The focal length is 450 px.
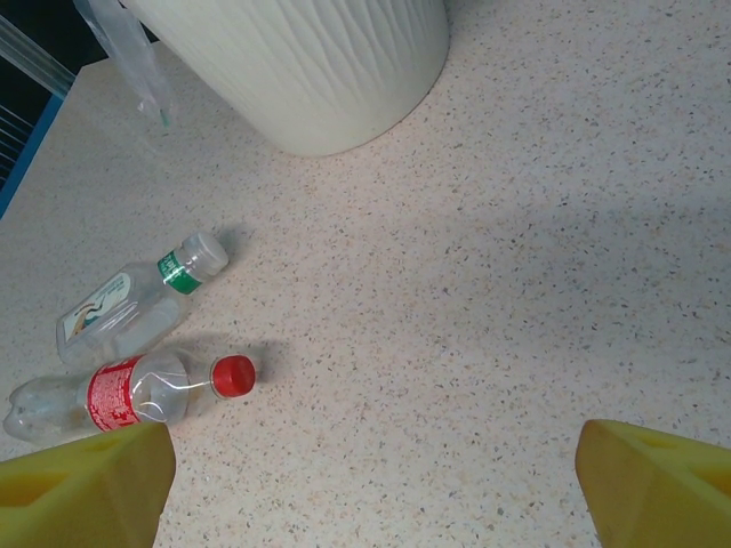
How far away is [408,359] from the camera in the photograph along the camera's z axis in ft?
1.030

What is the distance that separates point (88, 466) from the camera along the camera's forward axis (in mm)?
70

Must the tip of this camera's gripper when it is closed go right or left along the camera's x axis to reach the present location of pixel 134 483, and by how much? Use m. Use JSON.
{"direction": "left", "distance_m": 0.043}

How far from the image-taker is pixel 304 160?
1.447 ft

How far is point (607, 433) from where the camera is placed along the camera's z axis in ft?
0.272

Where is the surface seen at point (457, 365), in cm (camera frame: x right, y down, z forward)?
(6.0, 5.8, 29.7)

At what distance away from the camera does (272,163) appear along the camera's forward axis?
458 millimetres

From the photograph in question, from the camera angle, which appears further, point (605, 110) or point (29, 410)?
point (29, 410)

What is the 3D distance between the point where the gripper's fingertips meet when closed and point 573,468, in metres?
0.205

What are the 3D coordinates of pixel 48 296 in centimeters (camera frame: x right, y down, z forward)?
(-38.7, 2.1, 53.7)

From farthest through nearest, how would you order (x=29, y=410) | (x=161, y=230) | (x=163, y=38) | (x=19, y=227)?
(x=19, y=227) > (x=161, y=230) > (x=29, y=410) > (x=163, y=38)

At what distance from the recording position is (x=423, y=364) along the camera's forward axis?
12.10 inches

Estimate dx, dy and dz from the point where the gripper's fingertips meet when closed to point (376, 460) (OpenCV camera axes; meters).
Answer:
(0.005, 0.086, 0.202)

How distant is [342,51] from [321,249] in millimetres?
155

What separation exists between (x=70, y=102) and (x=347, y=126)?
2.038 feet

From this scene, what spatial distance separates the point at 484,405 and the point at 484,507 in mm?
58

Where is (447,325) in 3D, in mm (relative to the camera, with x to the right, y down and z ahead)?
(56, 33, 312)

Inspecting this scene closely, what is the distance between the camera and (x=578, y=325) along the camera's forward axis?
276 millimetres

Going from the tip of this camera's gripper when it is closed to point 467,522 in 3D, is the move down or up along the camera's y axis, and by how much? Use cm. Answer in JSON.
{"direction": "down", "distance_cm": 10.7}

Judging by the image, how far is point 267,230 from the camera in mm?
423

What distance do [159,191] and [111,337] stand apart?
208mm

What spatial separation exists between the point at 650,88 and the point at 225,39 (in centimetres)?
30.2

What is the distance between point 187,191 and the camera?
50.1 centimetres

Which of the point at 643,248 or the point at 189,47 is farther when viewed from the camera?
the point at 189,47

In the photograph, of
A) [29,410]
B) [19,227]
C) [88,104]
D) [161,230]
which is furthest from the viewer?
[88,104]
